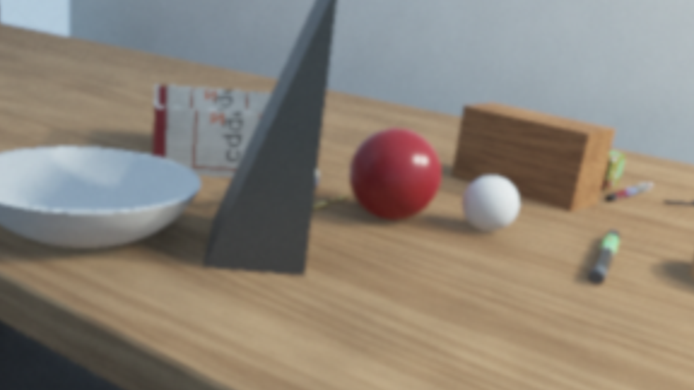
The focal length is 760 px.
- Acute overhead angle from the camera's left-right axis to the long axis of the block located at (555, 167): 41°
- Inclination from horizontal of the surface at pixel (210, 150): 90°
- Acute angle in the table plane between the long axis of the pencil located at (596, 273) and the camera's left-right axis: 67°
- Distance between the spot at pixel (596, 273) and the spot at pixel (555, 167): 0.181 meters
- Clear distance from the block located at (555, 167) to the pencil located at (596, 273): 0.057 meters
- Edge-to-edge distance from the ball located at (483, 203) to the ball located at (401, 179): 0.020 meters
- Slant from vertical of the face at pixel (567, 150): 0°
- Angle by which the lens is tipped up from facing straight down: 74°
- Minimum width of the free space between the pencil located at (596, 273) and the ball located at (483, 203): 0.060 meters
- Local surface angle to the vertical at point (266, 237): 0°
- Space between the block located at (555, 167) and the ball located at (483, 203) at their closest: 0.091 meters
